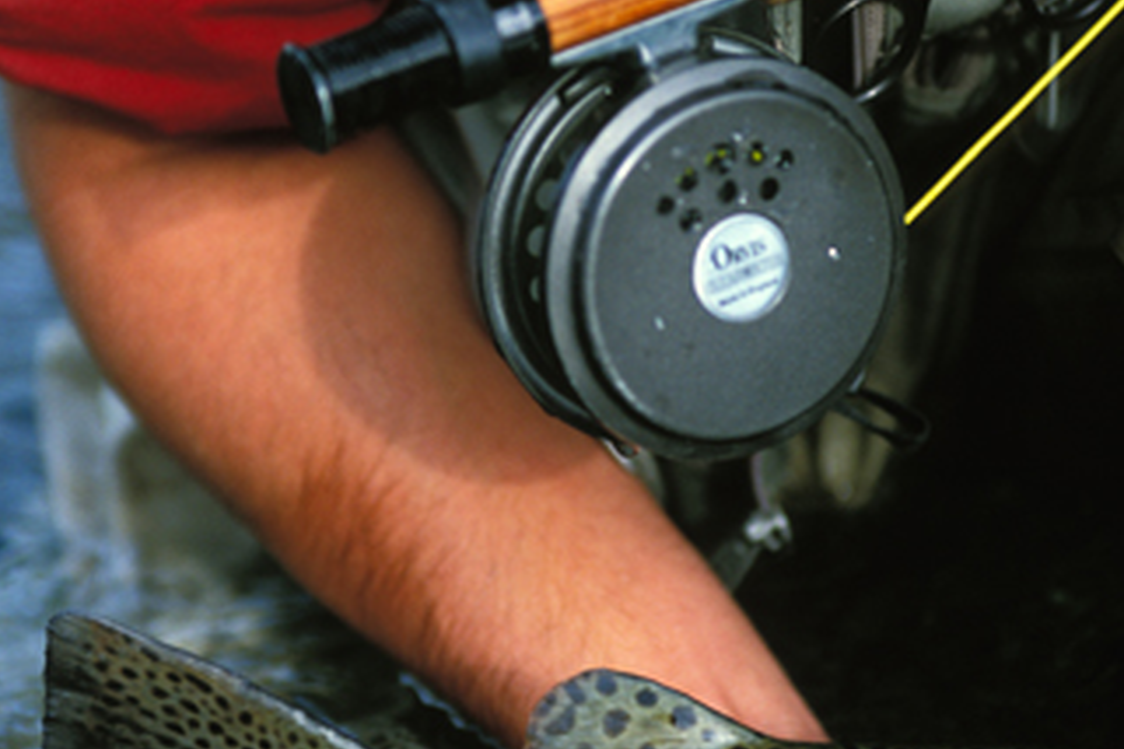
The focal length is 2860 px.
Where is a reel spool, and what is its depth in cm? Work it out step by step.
Position in the image: (691, 250)
Edge pixels: (491, 330), (891, 169)
Apparent span = sqrt((891 - 491)^2 + (330 - 169)^2) = 431 px
Actual span ≈ 8.4 cm
Distance from the camera = focal length * actual span / apparent span = 2860 * 8.4 / 431 = 55.7 cm
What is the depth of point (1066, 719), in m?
0.674
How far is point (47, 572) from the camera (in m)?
0.853
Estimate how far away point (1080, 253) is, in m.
0.719
